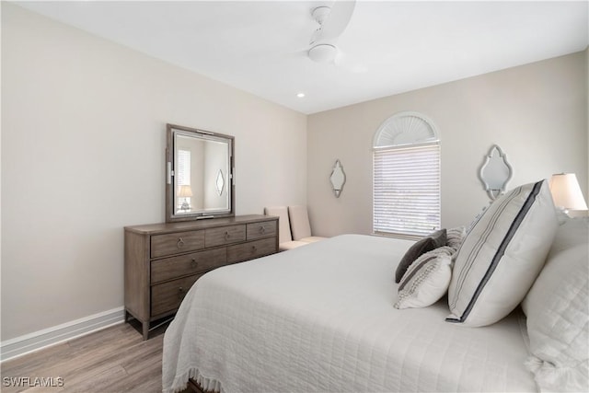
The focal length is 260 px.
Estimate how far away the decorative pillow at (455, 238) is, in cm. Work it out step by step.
Edges: (456, 227), (456, 250)
Actual size ≈ 13.9 cm
Size in pixels = 250 - 227 = 23 px
Distance = focal length · actual size / size in pixels = 260 · 13.9 / 23 = 157.1 cm
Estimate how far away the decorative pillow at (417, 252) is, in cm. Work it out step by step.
Edges: (394, 274), (447, 232)
Actual size ≈ 36.6 cm
Size in pixels = √((447 - 394)² + (274 - 232)²) = 68 px
Distance = focal length · actual size / size in pixels = 260 · 36.6 / 68 = 139.9 cm
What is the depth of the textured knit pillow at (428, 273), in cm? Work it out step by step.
Edges: (425, 253), (425, 307)
Actual size ≈ 22.5 cm
Size in pixels = 307 - 253 = 54 px
Distance = focal length · actual size / size in pixels = 260 · 22.5 / 54 = 108.3 cm
